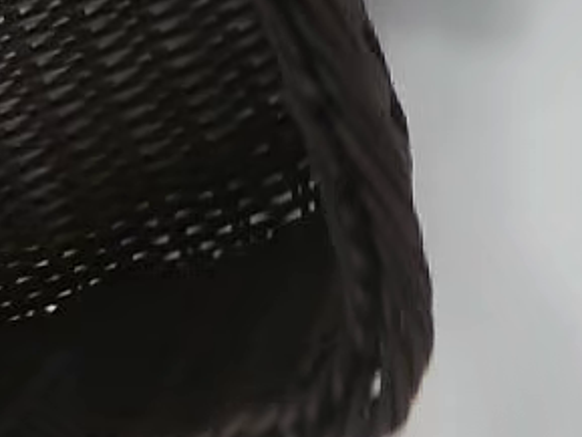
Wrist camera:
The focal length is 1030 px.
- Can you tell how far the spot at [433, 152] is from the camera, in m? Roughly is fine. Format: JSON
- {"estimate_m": 0.32}
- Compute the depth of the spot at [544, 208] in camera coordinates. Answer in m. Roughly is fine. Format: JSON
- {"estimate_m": 0.30}
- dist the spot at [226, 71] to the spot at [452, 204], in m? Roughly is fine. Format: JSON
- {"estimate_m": 0.08}
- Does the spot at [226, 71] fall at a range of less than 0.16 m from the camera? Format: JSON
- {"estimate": false}
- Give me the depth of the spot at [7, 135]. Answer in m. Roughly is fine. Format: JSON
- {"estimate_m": 0.35}
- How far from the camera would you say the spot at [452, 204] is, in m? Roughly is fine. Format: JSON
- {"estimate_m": 0.31}
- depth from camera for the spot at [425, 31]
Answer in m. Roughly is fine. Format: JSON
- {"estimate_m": 0.31}
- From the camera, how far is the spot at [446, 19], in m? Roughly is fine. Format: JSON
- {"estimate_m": 0.31}
